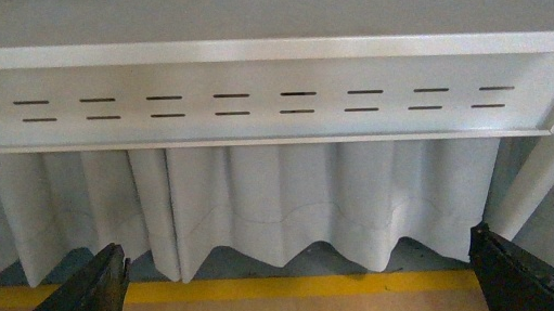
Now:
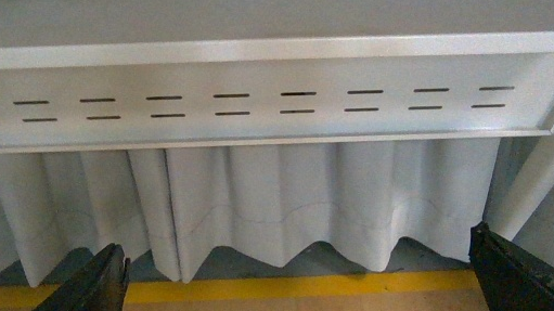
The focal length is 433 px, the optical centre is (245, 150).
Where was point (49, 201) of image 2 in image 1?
[49, 200]
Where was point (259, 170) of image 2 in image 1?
[259, 170]
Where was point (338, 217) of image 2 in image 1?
[338, 217]
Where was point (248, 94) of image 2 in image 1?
[249, 94]
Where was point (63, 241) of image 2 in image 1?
[63, 240]
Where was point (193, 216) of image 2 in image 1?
[193, 216]
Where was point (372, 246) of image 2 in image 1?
[372, 246]
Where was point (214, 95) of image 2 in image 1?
[214, 95]
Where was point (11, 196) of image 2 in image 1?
[11, 196]
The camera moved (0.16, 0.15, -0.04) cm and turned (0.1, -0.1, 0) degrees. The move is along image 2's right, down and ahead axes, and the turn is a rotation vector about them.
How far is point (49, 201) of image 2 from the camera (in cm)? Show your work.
Match in image 1: (49, 200)
Lens distortion: small
Without the rotation = (49, 200) rotated by (-0.1, 0.1, 0) degrees = (50, 201)
Shift in x = 50 - 49 = 1 px, too small to triangulate
Estimated depth ≈ 73.3 cm
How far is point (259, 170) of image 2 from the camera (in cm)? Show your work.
Match in image 1: (259, 170)
Lens distortion: small
Without the rotation = (259, 170) rotated by (-0.1, 0.1, 0) degrees = (260, 171)
Shift in x = 260 - 259 = 1 px, too small to triangulate
Estimated depth ≈ 68.3 cm
